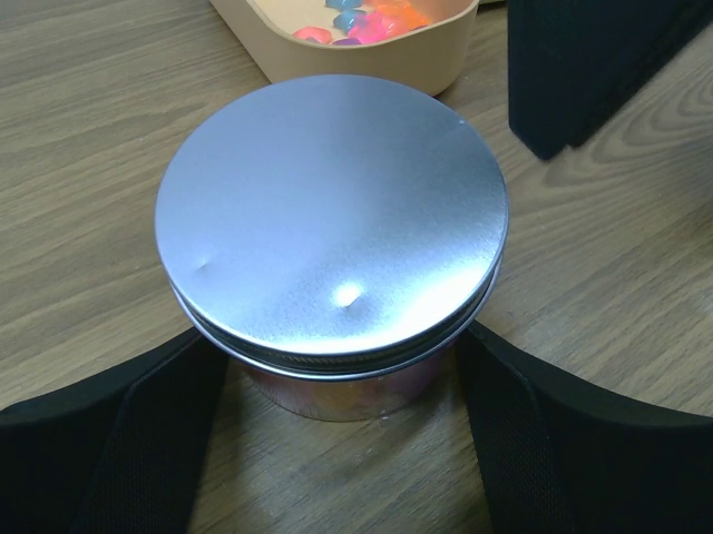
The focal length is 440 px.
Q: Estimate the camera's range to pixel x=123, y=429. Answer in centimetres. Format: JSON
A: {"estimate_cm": 8.3}
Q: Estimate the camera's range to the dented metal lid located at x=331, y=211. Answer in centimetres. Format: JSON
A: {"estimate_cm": 9.6}
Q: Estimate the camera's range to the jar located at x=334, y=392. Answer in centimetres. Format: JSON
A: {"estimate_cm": 10.0}
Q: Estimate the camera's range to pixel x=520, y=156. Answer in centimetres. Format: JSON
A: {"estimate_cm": 19.8}
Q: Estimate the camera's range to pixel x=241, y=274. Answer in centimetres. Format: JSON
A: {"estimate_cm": 8.9}
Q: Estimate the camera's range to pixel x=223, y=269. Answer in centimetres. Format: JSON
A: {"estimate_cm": 8.9}
